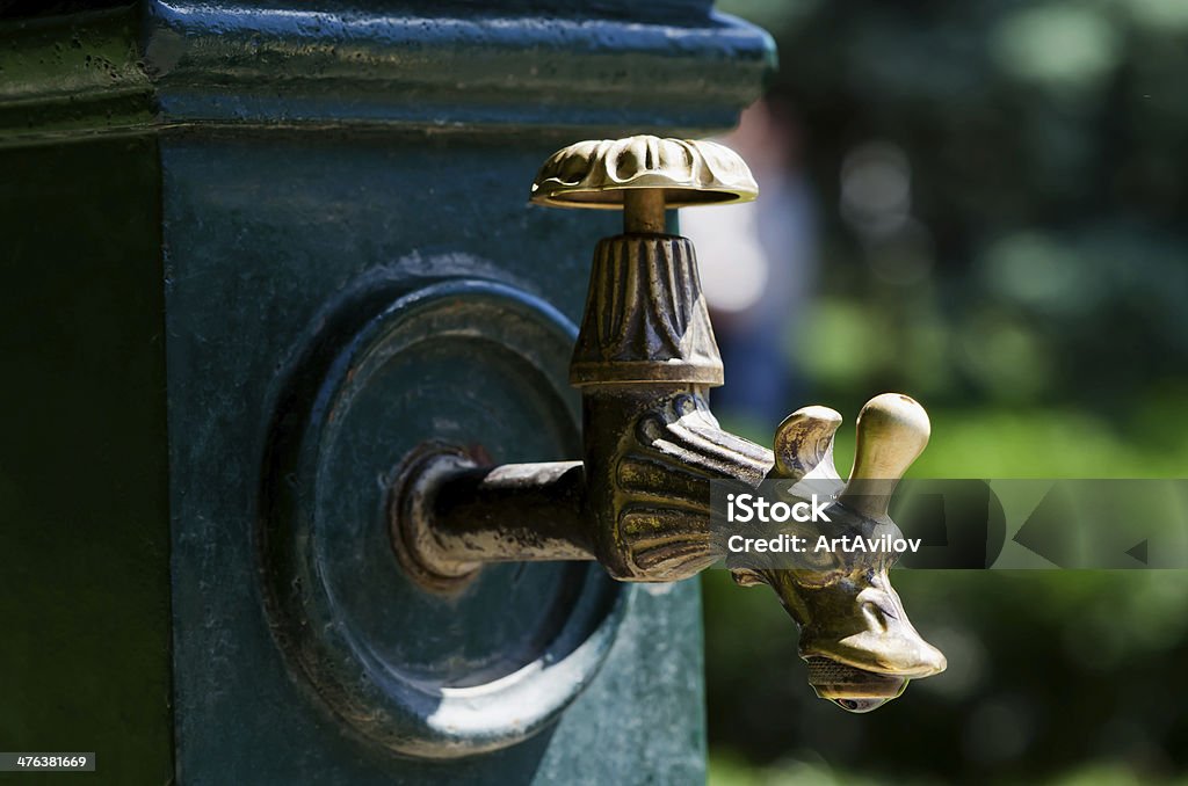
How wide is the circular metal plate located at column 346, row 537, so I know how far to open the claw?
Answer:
4.8 inches
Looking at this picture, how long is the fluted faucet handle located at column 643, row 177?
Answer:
2.1 inches
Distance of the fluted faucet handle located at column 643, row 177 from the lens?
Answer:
29.1 inches
